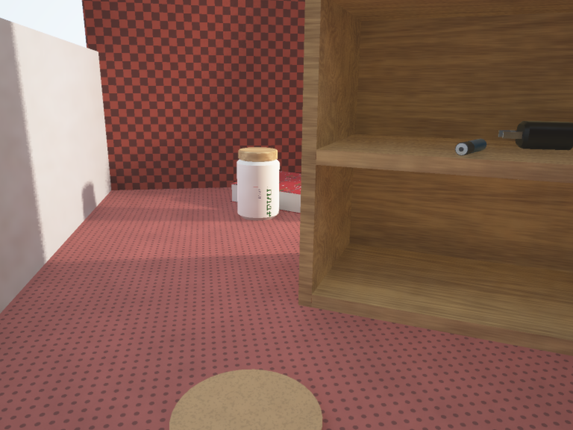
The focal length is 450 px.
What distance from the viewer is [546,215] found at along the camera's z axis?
0.48 metres

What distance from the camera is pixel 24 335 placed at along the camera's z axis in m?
0.37

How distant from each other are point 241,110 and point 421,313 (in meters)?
0.63

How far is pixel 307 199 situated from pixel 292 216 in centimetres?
33.2

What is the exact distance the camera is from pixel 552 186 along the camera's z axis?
1.537 feet

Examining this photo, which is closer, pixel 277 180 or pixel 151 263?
pixel 151 263

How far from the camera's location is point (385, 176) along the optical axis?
0.53 m

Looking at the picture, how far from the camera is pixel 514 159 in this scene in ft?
1.13

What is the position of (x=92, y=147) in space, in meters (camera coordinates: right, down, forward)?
(-0.331, -0.115, 0.756)

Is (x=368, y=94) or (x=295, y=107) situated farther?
(x=295, y=107)

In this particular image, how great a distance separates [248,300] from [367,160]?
0.18 metres

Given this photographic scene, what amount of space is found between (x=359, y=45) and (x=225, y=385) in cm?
38.4

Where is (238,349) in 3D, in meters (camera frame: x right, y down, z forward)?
(-0.038, 0.107, 0.356)

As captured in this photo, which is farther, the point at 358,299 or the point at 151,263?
the point at 151,263

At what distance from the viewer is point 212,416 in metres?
0.28

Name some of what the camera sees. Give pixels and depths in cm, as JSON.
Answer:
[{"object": "battery", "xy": [470, 146], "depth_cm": 35.8}, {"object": "jar", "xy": [257, 183], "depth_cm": 68.0}, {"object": "plug", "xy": [543, 135], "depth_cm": 39.4}]

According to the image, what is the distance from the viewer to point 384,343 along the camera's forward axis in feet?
1.20

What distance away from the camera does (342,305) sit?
1.356 ft
